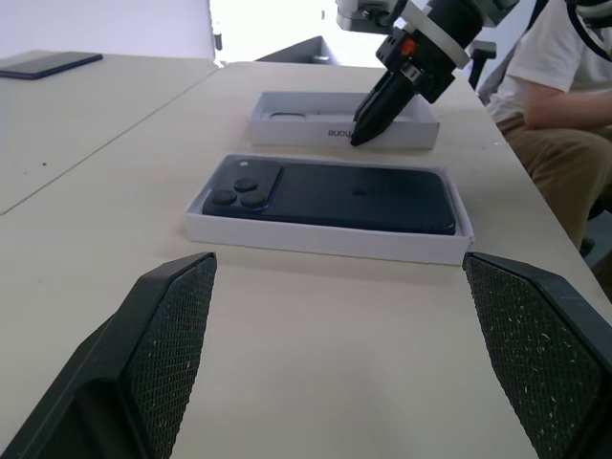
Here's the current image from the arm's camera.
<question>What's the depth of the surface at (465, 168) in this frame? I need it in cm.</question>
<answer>34.0 cm</answer>
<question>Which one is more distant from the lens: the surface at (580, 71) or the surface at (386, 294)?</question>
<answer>the surface at (580, 71)</answer>
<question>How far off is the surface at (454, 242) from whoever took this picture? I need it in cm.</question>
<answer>22.1 cm</answer>
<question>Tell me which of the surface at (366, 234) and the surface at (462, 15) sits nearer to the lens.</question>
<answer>the surface at (366, 234)</answer>
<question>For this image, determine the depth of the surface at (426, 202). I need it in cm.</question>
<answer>24.6 cm</answer>
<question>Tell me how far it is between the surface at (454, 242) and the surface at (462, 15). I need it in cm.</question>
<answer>18.5 cm</answer>
